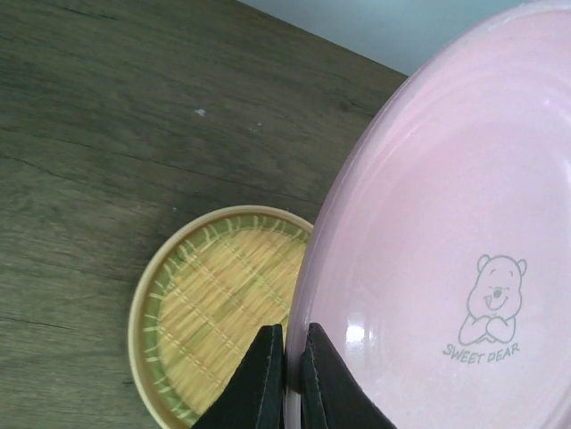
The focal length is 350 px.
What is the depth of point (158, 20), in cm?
36.7
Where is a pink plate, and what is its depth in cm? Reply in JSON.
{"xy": [434, 277], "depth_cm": 12.1}
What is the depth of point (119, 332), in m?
0.278
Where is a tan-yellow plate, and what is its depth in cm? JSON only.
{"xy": [219, 281], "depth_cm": 29.1}
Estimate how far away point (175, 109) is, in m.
0.348
